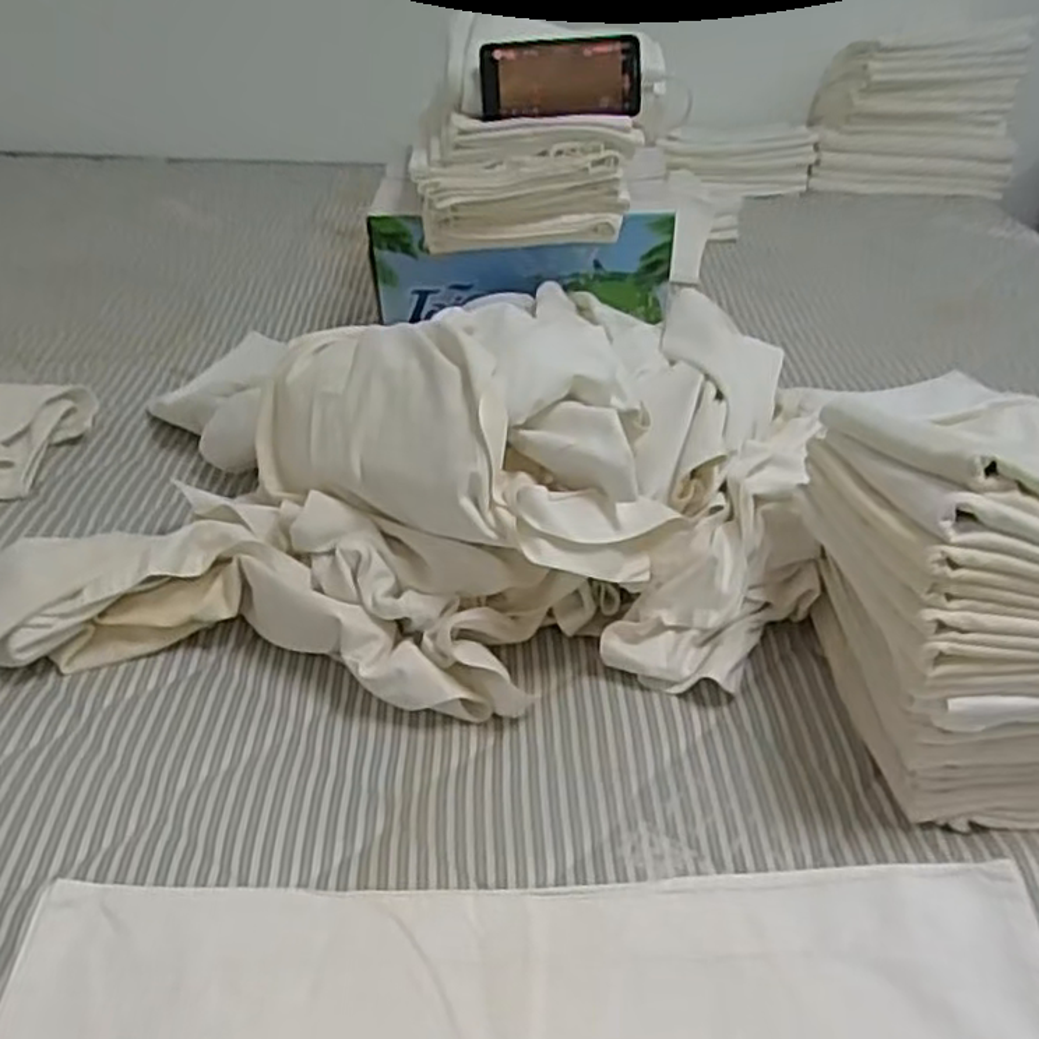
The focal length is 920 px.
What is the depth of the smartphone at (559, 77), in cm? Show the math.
Edges: (479, 79), (641, 75)
Physical span across the view ≈ 15.9 cm
Span in pixels = √((641 − 479)² + (79 − 75)²) = 162 px
Distance from the camera = focal length × physical span / span in pixels = 920 × 15.9 / 162 = 90.3 cm
